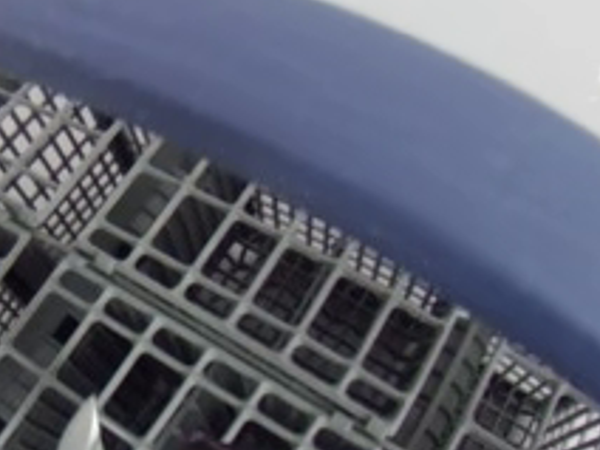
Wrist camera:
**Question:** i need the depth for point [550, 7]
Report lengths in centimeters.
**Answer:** I'd estimate 36.2 centimeters.

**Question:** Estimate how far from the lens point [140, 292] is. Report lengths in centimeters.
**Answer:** That's 14.9 centimeters.

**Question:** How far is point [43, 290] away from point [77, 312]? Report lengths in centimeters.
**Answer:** About 1.0 centimeters apart.

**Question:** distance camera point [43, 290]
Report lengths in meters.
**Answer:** I'd say 0.147 meters.

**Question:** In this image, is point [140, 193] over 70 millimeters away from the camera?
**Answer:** Yes

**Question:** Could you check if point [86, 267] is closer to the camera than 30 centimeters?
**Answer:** Yes

